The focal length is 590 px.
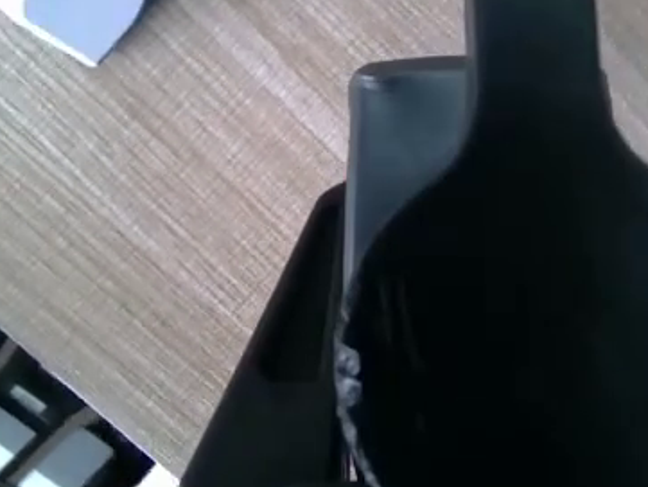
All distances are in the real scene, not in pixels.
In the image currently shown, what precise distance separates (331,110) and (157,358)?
0.343 ft

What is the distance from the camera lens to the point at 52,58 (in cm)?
20.6

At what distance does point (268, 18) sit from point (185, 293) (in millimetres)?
97

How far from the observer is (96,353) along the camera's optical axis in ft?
0.706

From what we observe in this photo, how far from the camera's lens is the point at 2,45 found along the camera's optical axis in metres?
0.207

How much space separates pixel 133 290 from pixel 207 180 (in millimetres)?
46

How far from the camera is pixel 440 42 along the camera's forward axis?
19.3 centimetres

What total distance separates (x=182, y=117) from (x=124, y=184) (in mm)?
30

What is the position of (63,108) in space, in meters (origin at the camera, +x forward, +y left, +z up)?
(0.207, 0.086, 0.045)

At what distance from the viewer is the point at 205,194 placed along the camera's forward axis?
20.5 cm

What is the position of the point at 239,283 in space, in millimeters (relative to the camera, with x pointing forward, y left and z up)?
(207, 28, -13)

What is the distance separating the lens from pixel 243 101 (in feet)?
0.660

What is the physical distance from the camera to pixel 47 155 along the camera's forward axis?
210 millimetres

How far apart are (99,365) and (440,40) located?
0.530 ft

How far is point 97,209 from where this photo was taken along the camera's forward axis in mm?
210

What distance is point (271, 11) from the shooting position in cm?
19.7

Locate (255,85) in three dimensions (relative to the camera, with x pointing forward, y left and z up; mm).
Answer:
(200, 22, 53)
